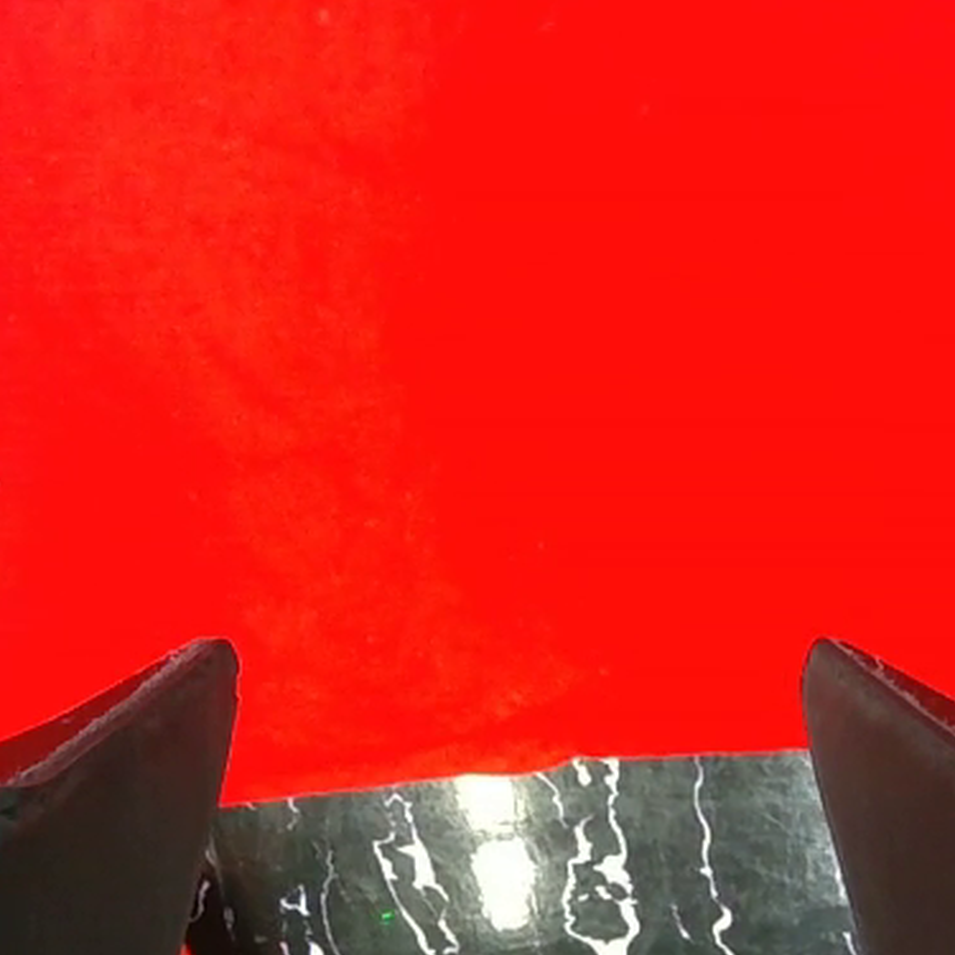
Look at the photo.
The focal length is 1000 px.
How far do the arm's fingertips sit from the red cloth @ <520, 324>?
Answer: 16.5cm.
